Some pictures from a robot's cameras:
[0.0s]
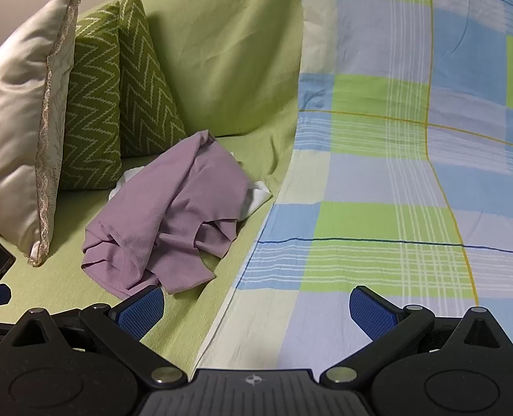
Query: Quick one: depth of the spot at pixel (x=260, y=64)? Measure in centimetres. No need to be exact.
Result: 55
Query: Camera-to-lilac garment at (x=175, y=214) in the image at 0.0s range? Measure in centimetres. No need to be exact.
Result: 35
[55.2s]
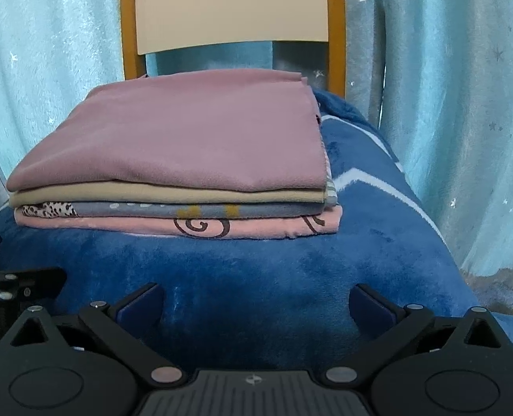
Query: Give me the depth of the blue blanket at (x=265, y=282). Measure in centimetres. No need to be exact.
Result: 16
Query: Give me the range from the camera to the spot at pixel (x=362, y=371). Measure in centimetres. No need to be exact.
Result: 5
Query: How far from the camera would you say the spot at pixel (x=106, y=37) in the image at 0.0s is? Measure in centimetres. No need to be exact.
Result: 43
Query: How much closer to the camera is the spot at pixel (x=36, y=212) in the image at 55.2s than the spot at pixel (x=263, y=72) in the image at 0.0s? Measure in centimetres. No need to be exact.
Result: 36
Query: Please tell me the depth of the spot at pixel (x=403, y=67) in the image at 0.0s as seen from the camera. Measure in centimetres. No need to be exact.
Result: 41
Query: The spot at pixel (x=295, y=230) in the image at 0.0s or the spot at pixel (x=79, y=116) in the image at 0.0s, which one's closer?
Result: spot at pixel (x=295, y=230) in the image at 0.0s
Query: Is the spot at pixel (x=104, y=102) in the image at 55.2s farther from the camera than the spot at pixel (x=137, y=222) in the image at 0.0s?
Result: No.
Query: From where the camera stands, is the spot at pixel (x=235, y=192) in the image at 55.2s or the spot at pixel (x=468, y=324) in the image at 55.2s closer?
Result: spot at pixel (x=468, y=324) in the image at 55.2s
